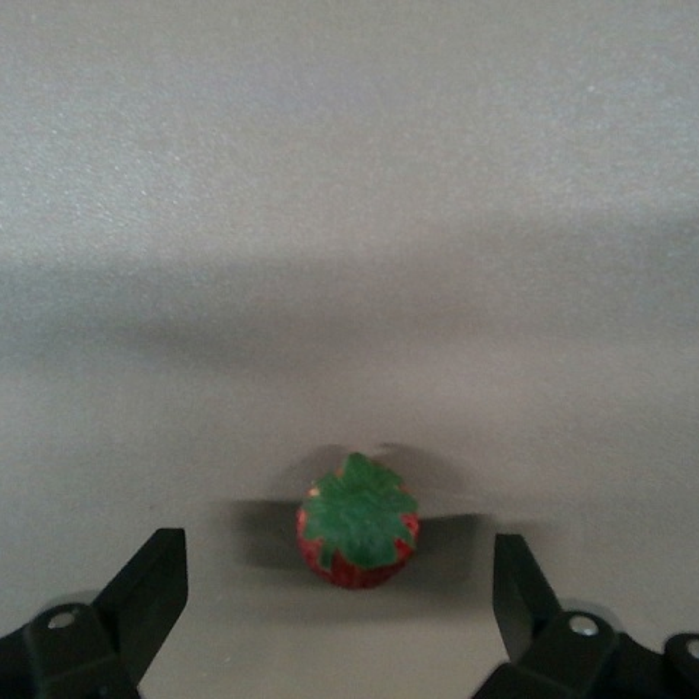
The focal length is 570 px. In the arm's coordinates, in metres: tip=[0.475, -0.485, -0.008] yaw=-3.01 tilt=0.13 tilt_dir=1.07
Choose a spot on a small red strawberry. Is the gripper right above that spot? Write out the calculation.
Small red strawberry: pixel (357, 516)
Spot straight below the gripper: (340, 569)
Error right in the image: about 0.009 m
Error up in the image: about 0.030 m
Image right, in the arm's axes = (cos(yaw), sin(yaw)) = (cos(-3.01), sin(-3.01)) = (-0.991, -0.131)
Image up, in the arm's axes = (-sin(yaw), cos(yaw)) = (0.131, -0.991)
Move = error right * image right + error up * image up = 0.009 * (-0.991, -0.131) + 0.030 * (0.131, -0.991) = (-0.005, -0.031) m
Target = tip + move = (0.475, -0.485) + (-0.005, -0.031) = (0.470, -0.516) m
Distance to move = sqrt((-0.005)^2 + (-0.031)^2) = 0.031 m
Lined up (within 0.02 m)? 0.031 >= 0.02, so no
